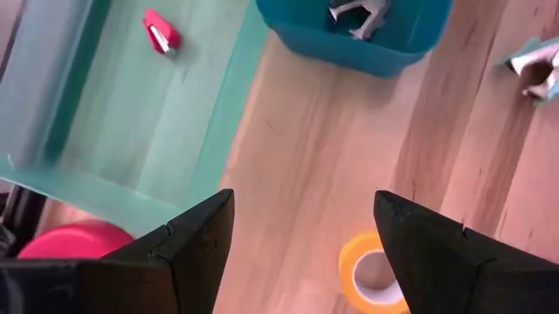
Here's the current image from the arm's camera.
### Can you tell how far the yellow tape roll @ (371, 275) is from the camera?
Roughly 0.237 meters.

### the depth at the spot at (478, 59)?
Roughly 0.233 meters.

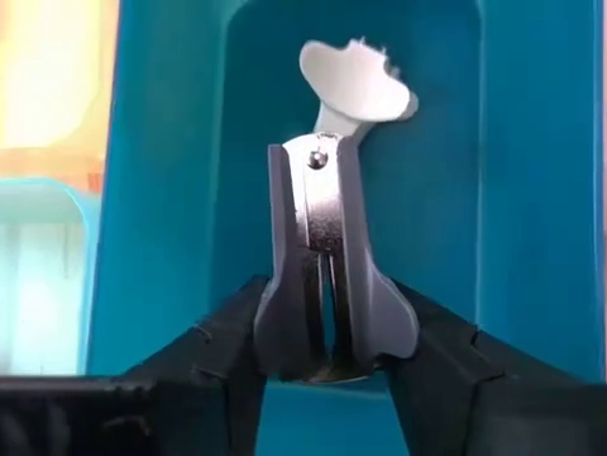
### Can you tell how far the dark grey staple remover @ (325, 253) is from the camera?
Roughly 0.095 meters.

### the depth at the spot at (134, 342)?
Roughly 0.124 meters.

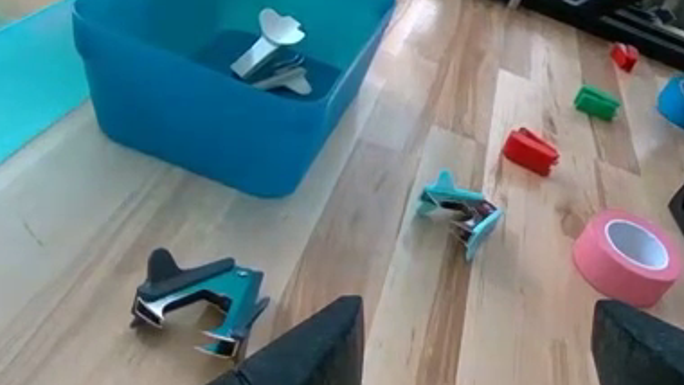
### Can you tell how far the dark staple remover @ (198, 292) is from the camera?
Roughly 0.245 meters.

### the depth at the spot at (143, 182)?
Roughly 0.313 meters.

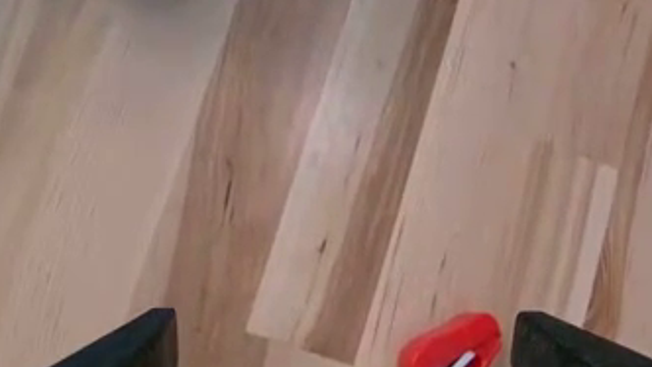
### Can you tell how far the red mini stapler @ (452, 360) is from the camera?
Roughly 0.237 meters.

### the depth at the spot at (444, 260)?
Roughly 0.260 meters.

